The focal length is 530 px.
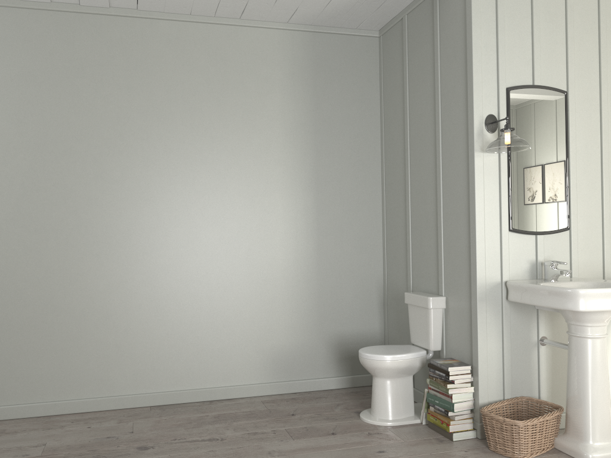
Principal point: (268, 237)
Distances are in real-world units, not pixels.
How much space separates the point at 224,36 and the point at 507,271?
8.25 ft

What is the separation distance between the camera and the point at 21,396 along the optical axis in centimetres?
351

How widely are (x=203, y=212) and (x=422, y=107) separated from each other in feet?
5.50

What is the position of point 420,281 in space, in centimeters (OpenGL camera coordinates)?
(104, -30, -363)

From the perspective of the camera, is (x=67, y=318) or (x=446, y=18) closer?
(x=446, y=18)

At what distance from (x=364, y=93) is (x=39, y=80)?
2.36m

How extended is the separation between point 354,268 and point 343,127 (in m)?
1.09

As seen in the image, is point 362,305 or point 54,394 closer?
point 54,394

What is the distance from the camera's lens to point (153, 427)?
10.8ft

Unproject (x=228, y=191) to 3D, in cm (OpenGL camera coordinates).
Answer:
(-29, 33, -385)

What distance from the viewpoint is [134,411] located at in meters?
3.60

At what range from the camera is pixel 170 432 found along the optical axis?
10.5 feet

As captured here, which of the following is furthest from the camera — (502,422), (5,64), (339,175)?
(339,175)

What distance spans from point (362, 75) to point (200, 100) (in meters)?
1.30

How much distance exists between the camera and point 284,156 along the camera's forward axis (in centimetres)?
396

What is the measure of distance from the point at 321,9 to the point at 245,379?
2.72 meters

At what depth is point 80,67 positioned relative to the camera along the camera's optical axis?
361 centimetres

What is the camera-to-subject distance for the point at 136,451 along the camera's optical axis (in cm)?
292

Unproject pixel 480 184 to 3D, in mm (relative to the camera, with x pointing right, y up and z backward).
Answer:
(1213, 301, -3015)

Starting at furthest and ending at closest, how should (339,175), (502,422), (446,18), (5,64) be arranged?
(339,175) > (5,64) > (446,18) > (502,422)

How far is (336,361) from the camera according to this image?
4.06 meters

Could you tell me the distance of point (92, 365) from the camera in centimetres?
362

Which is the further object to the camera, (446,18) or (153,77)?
(153,77)
